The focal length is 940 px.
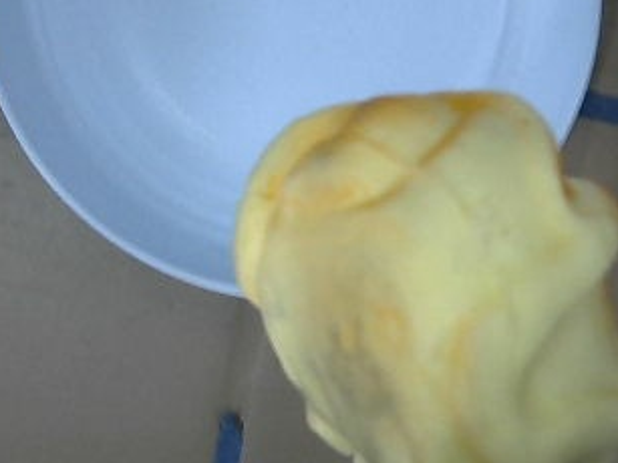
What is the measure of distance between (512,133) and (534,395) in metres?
0.038

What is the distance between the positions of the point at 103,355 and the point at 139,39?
0.122 metres

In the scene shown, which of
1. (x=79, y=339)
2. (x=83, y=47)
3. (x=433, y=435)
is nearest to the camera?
(x=433, y=435)

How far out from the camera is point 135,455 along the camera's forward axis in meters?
0.379

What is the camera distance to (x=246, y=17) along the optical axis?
32.2 centimetres

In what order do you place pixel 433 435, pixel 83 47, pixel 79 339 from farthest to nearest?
pixel 79 339 > pixel 83 47 > pixel 433 435

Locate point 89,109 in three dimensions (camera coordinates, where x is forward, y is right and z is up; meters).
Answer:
(0.326, -0.074, 0.042)

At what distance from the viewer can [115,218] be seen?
325 millimetres

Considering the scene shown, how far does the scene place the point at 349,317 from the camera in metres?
0.130

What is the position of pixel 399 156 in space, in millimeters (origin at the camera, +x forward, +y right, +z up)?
(133, 13, 11)

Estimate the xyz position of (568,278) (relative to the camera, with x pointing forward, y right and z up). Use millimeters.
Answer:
(130, 37, -7)

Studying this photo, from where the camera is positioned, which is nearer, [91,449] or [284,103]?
[284,103]

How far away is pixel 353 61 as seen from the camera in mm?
325

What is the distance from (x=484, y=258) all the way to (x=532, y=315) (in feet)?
0.033

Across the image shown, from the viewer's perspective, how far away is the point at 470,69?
1.061ft

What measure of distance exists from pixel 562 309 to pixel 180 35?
225mm

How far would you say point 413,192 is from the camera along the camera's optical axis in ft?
0.428

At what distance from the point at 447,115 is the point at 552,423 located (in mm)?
47

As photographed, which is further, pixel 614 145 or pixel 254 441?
pixel 254 441

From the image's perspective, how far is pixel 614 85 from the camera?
0.325 meters

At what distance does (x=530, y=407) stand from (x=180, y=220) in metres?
0.224

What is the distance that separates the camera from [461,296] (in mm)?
125

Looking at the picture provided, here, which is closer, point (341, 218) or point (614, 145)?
point (341, 218)
